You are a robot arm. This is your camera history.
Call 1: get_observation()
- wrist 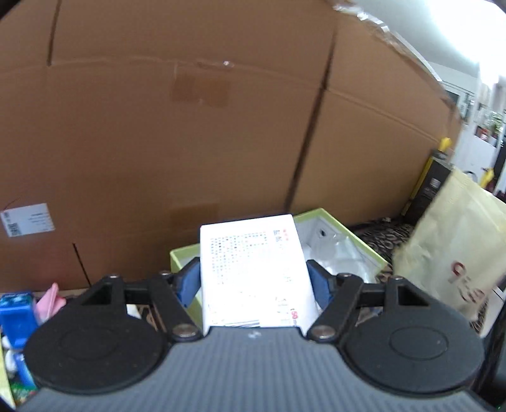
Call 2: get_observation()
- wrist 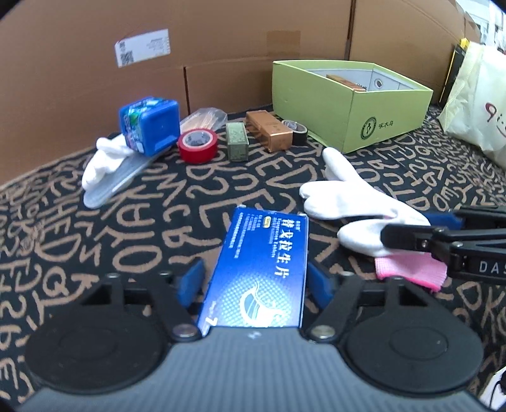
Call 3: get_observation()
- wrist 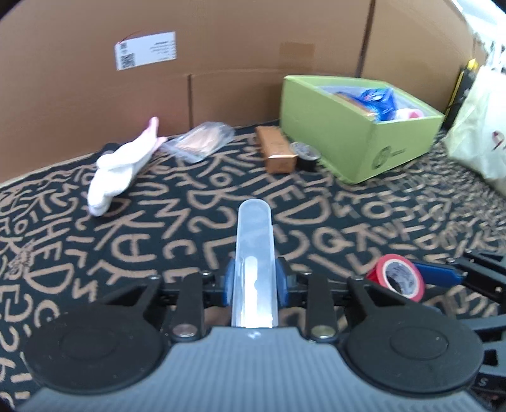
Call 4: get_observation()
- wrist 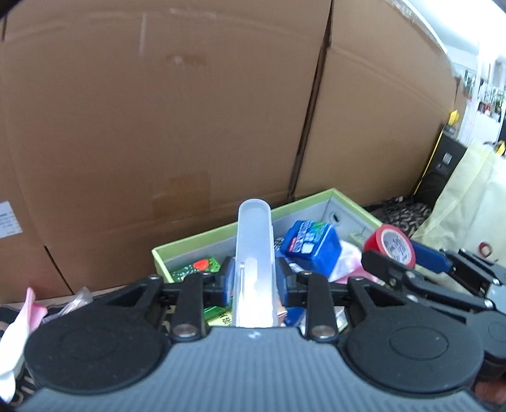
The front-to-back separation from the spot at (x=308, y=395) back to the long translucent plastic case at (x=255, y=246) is eleven centimetres.
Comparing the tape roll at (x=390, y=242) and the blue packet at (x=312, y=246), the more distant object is the blue packet.
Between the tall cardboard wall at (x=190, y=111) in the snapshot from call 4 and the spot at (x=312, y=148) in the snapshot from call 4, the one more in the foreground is the tall cardboard wall at (x=190, y=111) in the snapshot from call 4.
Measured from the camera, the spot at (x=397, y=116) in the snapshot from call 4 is thirty-eight centimetres away.
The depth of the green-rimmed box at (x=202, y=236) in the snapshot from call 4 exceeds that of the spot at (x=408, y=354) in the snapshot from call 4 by twenty-one centimetres.
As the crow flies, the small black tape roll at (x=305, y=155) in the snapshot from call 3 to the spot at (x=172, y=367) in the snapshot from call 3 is twenty-seven centimetres.
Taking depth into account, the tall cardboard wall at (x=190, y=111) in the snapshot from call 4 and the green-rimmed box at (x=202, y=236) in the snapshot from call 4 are thirteen centimetres apart.
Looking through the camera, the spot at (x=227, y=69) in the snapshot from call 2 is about thirty-four centimetres away.
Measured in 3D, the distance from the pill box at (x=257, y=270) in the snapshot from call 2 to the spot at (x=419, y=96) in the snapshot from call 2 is forty centimetres.
